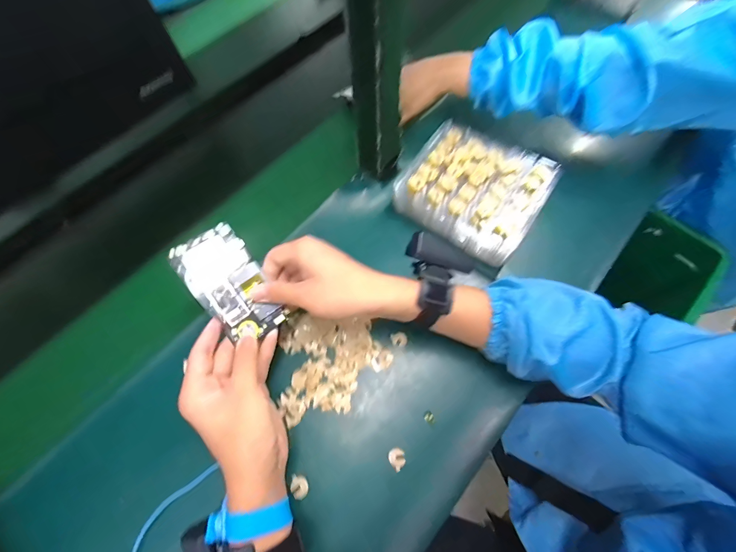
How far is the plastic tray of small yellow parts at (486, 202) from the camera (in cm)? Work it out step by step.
Edges: (417, 155), (532, 224)
Actual size ≈ 18.3 cm
Apparent size = √((532 − 417)² + (224 − 155)²) = 134 px
Focal length ≈ 330 px
Depth = focal length × actual size ÷ apparent size = 330 × 18.3 ÷ 134 = 45.1 cm
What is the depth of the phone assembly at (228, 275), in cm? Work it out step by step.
Edges: (195, 237), (262, 336)
Actual size ≈ 12.7 cm
Apparent size = √((262 − 195)² + (336 − 237)²) = 120 px
Depth = focal length × actual size ÷ apparent size = 330 × 12.7 ÷ 120 = 34.9 cm
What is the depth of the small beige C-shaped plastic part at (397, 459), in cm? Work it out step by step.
Edges: (396, 447), (396, 472)
Actual size ≈ 2.7 cm
Apparent size = 472 − 447 = 25 px
Depth = focal length × actual size ÷ apparent size = 330 × 2.7 ÷ 25 = 35.6 cm
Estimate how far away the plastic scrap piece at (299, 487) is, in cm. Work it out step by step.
Edges: (299, 474), (299, 500)
Actual size ≈ 2.7 cm
Apparent size = 500 − 474 = 26 px
Depth = focal length × actual size ÷ apparent size = 330 × 2.7 ÷ 26 = 34.3 cm
